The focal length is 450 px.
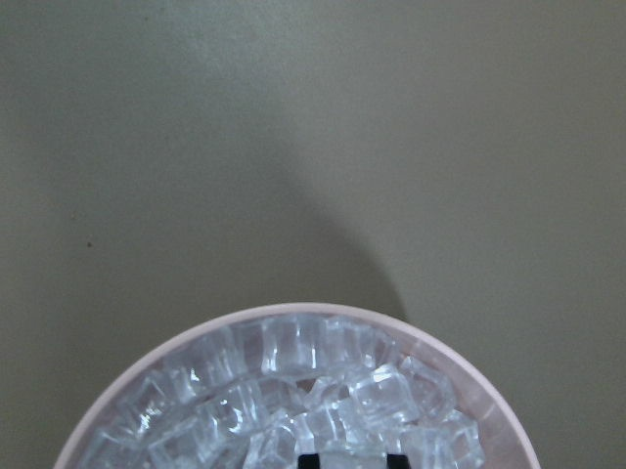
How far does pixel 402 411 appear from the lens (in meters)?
0.206

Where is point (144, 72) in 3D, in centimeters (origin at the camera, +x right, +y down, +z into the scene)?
(-9.6, -9.1, 25.6)

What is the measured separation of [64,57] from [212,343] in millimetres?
187

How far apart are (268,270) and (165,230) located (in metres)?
0.063

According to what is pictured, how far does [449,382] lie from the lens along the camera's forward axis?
20.0cm

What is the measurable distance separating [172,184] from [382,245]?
0.128 metres

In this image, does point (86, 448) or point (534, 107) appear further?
point (534, 107)

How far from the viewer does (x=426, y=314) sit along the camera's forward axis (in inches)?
10.84

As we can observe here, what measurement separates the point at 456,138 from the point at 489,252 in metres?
0.073

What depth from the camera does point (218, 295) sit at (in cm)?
26.4

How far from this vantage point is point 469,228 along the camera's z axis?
0.906 feet

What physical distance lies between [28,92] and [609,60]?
346 mm

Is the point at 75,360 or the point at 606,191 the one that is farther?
the point at 606,191

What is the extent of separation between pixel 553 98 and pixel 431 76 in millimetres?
78

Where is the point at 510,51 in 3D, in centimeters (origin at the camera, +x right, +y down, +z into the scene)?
(11.9, -11.1, 27.5)

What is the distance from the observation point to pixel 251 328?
0.622ft

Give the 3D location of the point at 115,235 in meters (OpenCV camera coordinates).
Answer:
(-0.113, 0.002, 0.258)

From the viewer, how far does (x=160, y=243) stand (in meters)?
0.260

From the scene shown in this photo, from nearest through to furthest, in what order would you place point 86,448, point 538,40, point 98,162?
point 86,448 < point 98,162 < point 538,40

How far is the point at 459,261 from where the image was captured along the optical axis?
0.906 feet

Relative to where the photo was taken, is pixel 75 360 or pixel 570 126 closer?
pixel 75 360

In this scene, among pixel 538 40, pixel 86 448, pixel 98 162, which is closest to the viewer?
pixel 86 448

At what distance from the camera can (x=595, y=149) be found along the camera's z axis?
28.2 cm
